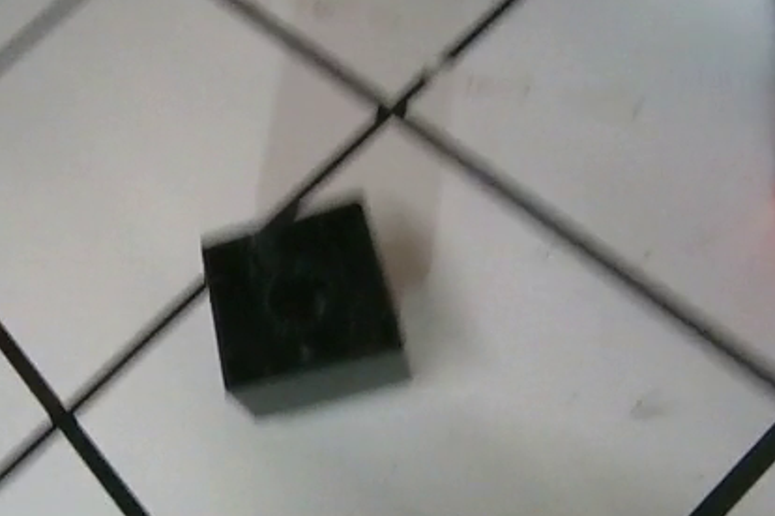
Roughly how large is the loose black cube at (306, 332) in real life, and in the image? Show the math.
True span ≈ 3.3 cm
Endpoints: (279, 227), (324, 399)
Span in the image = √((324 - 279)² + (399 - 227)²) = 178 px
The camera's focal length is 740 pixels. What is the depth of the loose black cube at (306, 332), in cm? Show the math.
Distance = focal length × true span / span in the image = 740 × 3.3 / 178 = 13.7 cm
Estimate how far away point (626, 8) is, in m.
0.164
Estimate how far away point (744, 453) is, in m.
0.125
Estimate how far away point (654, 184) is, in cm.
14.7
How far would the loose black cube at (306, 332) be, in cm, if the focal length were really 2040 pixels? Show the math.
Distance = focal length × true span / span in the image = 2040 × 3.3 / 178 = 37.8 cm
